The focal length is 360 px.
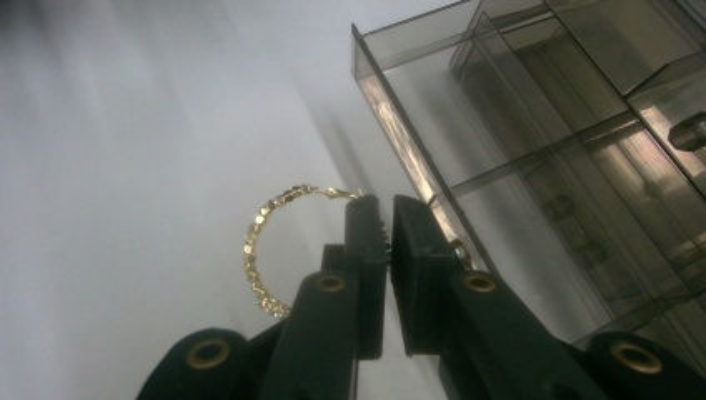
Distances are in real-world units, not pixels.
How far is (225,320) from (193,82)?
0.432 feet

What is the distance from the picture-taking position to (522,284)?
17.9 centimetres

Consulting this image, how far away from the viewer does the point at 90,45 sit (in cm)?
20.5

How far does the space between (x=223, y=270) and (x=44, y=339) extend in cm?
7.5

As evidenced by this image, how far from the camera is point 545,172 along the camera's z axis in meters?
0.182

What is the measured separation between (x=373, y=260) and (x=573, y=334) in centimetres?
15.1

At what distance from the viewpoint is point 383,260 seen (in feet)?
0.247

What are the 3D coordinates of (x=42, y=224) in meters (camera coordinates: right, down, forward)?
(-0.144, 0.011, 0.167)

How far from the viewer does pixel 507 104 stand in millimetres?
190

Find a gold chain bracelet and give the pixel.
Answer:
(253, 242)

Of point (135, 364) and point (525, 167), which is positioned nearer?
point (135, 364)

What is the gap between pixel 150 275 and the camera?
16.3 centimetres

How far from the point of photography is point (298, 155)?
0.192 m

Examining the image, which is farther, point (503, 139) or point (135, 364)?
point (503, 139)

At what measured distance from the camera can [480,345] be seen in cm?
5.6

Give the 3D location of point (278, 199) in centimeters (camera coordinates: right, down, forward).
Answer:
(-3.6, 0.0, 17.8)

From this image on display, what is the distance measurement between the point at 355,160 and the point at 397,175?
0.078ft
